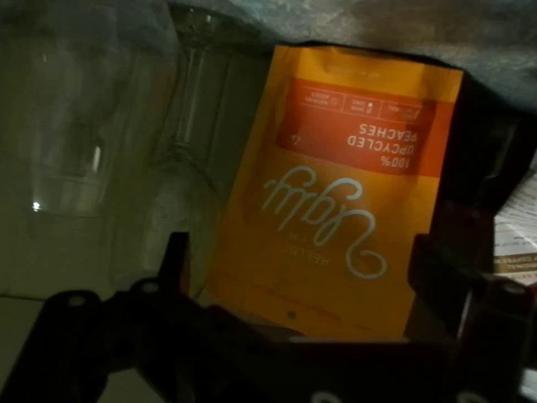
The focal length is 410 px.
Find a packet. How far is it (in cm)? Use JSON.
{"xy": [329, 224], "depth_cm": 25.9}
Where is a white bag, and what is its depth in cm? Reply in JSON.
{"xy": [532, 224], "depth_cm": 20.8}
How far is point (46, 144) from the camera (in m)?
0.19
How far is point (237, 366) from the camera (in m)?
0.08
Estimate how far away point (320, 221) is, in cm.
26.2
